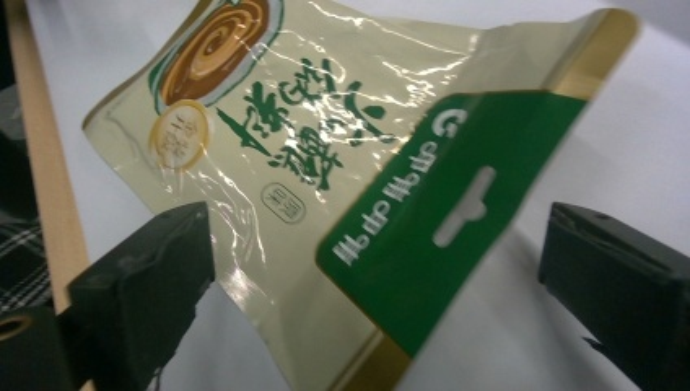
**Question:** Which lies at a shorter distance from the camera: the spot at [519, 204] or the spot at [202, 193]?
**Answer:** spot at [519, 204]

**Question:** Please report the distance between the lens and the spot at [90, 158]. Measure in centimeters. A rough figure will do.
**Answer:** 15

**Question:** The green header at [440, 212] is how far from the camera, in centimeters? A rough figure will do.
**Answer:** 9

**Question:** Need the farther of the spot at [378, 336] and the spot at [368, 238] from the camera.
**Answer:** spot at [368, 238]

**Question:** So how far away from us is the spot at [378, 230] in this picture, in centimeters? A rough figure will do.
**Answer:** 11

**Question:** What's the distance to the spot at [145, 271] from the camera position, in centimeters? A rough figure will do.
**Answer:** 6

**Question:** The green header at [440, 212] is how far from the spot at [378, 336], in centimeters? A rough figure will do.
**Answer:** 3

